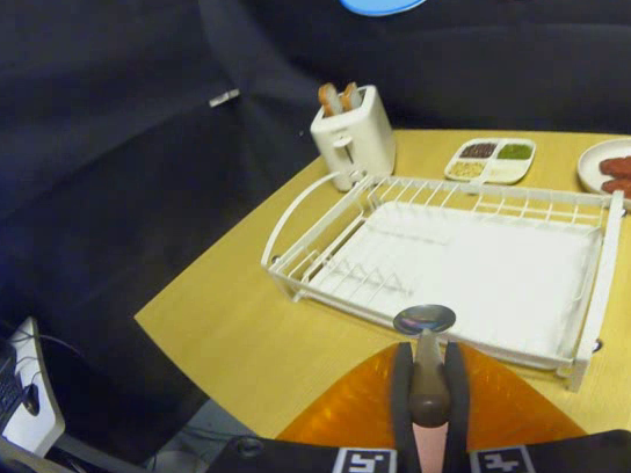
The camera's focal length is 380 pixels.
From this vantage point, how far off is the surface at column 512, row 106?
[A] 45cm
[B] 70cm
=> B
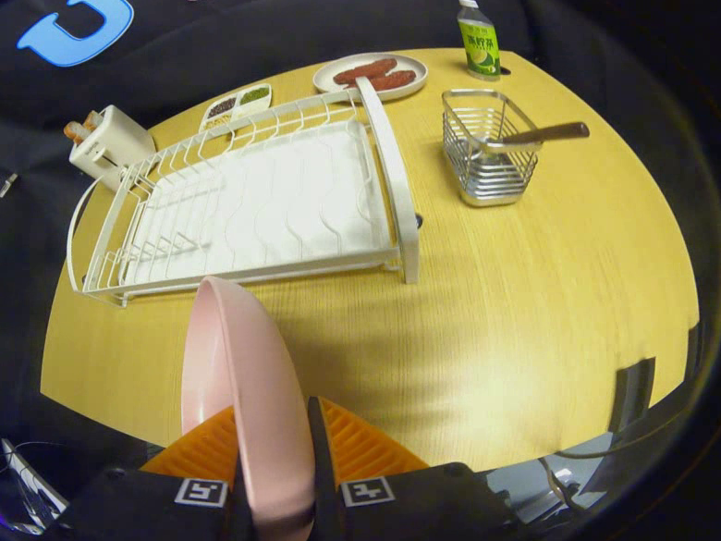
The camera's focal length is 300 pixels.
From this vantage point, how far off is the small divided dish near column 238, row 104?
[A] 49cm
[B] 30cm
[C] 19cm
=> A
